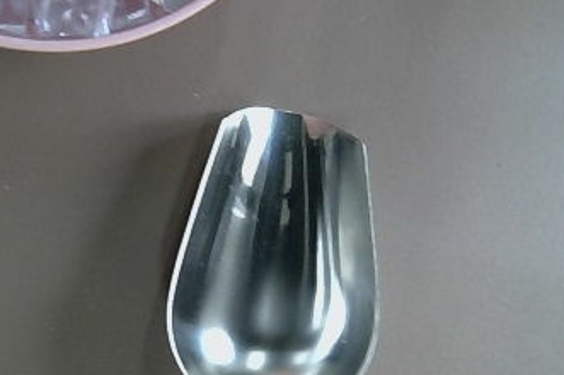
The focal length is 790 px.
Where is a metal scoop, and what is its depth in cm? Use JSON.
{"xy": [273, 287], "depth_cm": 37.5}
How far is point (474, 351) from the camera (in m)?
0.415
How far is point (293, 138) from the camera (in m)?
0.373
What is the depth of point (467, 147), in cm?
40.0
